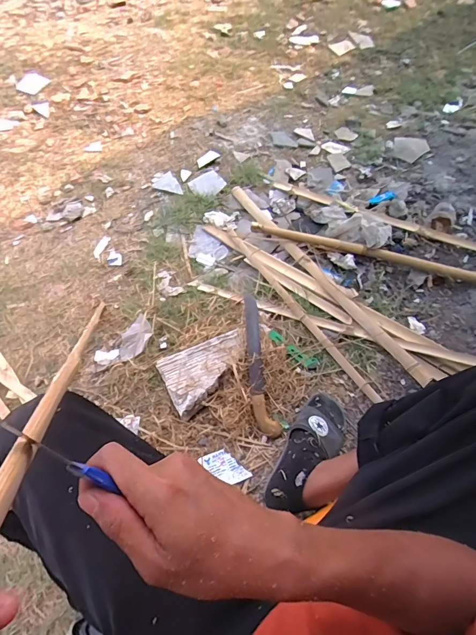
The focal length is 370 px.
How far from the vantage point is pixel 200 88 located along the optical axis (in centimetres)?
158.2

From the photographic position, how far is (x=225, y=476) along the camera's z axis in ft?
2.452

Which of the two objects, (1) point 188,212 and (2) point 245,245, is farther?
(1) point 188,212

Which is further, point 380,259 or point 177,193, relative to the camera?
point 177,193

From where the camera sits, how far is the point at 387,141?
4.657ft

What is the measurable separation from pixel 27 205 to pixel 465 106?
1.802 metres

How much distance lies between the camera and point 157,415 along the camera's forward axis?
823 mm

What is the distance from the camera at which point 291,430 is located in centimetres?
74.8

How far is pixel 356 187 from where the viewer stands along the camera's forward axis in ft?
4.050

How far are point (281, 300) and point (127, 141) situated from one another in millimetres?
942

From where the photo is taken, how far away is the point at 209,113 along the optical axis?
1470mm

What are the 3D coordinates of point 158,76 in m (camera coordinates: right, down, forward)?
(-0.358, -1.084, 1.651)

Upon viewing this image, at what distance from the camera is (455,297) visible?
94.9cm

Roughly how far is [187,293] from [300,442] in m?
0.496

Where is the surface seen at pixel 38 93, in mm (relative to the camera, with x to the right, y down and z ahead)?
(-842, -945, 1546)

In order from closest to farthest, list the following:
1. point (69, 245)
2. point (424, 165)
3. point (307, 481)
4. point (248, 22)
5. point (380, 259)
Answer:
point (307, 481), point (380, 259), point (69, 245), point (424, 165), point (248, 22)

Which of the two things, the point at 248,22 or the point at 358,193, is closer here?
the point at 358,193

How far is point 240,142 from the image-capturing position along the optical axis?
1370 mm

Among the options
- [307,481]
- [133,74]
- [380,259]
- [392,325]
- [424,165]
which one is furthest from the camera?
[133,74]

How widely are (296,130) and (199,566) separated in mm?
1502

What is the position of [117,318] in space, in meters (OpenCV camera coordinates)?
(-0.319, 0.004, 0.972)

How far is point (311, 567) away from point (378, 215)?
106.6 cm

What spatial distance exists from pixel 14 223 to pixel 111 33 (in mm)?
1293
